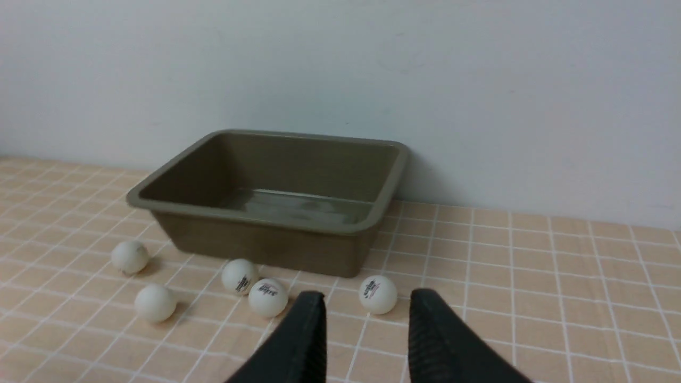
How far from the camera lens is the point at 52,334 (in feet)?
1.64

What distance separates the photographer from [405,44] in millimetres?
591

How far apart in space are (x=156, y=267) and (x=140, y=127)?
29.8 cm

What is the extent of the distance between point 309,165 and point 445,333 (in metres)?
0.62

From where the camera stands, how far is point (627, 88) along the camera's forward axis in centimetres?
54.6

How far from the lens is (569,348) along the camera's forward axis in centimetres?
45.6

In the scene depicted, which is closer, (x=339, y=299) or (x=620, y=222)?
(x=339, y=299)

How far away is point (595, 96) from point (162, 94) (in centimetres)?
59.7

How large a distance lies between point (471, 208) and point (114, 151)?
0.60 m

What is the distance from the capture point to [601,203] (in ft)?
2.05

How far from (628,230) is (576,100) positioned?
182 millimetres

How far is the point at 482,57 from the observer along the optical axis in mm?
574

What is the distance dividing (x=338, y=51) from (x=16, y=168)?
0.64 meters

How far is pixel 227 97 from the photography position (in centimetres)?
70.6

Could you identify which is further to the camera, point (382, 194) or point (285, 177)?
point (285, 177)

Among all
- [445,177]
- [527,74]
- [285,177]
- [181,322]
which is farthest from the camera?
[285,177]

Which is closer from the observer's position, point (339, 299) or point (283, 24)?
point (339, 299)

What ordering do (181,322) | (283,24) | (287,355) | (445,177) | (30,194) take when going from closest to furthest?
(287,355)
(181,322)
(283,24)
(445,177)
(30,194)

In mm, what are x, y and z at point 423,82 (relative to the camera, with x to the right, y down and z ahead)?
(91, -148, 611)

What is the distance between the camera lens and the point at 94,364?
0.46 metres

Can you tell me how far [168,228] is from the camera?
1.895 feet

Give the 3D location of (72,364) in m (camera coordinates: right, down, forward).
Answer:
(-0.266, 0.157, 0.463)

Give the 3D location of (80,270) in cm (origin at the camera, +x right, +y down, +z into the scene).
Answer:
(-33.0, 8.6, 59.1)
